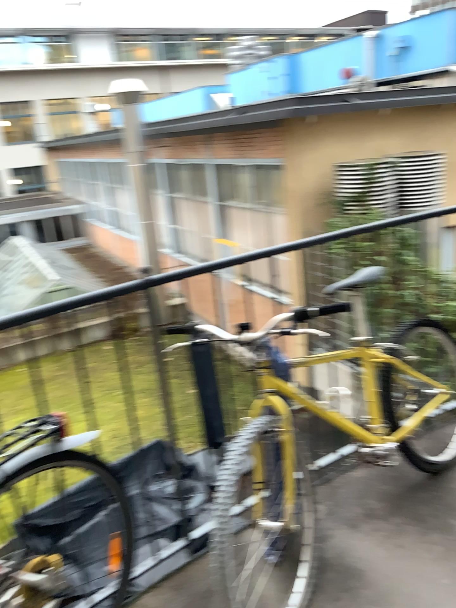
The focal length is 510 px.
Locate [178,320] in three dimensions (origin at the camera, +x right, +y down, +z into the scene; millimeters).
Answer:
(-158, 75, 1634)

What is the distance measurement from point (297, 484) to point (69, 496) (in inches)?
38.4

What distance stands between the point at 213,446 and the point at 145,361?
34 centimetres

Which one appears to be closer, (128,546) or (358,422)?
(128,546)

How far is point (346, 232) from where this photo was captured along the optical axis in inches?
79.2

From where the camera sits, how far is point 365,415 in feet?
6.79

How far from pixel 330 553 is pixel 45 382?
1.13 m

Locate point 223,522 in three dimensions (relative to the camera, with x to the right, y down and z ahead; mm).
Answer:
(-10, 604, 1357)

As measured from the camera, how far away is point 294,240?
81.3 inches

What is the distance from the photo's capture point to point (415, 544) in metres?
1.75

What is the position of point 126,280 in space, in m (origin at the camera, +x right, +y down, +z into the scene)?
(-0.31, -0.05, 1.57)

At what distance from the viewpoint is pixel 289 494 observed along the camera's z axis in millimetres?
1717

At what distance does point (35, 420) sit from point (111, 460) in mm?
279

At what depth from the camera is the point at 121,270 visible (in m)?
1.71

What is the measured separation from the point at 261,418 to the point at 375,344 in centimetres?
69

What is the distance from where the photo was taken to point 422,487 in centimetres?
201

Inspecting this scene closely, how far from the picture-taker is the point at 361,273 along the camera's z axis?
200 centimetres

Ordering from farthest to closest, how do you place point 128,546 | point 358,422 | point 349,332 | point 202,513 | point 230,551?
point 358,422 > point 349,332 > point 230,551 > point 128,546 > point 202,513

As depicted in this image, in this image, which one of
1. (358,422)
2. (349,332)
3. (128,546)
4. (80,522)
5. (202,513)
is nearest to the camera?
(202,513)

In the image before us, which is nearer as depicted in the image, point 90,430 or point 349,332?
point 90,430

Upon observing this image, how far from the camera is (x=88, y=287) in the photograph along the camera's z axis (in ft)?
4.88

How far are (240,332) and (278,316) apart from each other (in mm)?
139

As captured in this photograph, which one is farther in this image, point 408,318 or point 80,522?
point 408,318
